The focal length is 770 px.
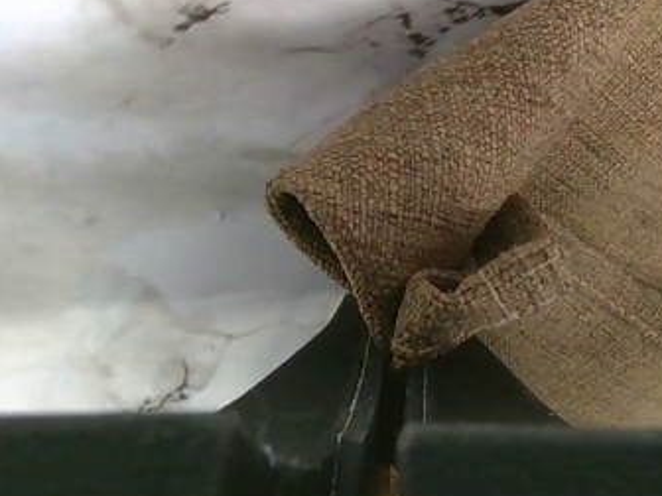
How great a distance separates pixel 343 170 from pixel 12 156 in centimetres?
4.8

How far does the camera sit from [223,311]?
150mm

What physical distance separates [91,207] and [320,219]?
4.1 centimetres

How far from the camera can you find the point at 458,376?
3.59 inches

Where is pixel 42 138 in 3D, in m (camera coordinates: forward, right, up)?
(0.116, -0.041, 0.016)

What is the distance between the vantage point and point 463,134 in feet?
0.364

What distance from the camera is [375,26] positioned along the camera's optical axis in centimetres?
11.8

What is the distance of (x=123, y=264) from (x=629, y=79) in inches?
3.72

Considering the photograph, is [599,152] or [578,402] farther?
[578,402]

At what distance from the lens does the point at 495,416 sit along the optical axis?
3.11 inches

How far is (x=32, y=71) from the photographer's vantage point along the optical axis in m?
0.109

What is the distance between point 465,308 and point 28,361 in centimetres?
8.1

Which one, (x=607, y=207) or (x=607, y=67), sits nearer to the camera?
(x=607, y=67)

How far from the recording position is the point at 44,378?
149 mm

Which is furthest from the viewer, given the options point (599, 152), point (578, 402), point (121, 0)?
point (578, 402)

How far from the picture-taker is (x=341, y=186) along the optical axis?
108mm

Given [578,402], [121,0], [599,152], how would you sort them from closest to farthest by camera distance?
1. [121,0]
2. [599,152]
3. [578,402]

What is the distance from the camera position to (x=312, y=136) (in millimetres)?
129

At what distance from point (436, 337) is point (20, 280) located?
0.070 metres

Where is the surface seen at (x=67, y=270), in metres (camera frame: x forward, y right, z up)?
(0.134, -0.042, -0.003)

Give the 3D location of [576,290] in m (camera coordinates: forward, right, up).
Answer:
(0.163, 0.053, -0.009)

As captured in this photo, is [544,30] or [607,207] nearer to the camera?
[544,30]

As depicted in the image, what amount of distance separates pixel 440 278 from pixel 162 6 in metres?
0.055
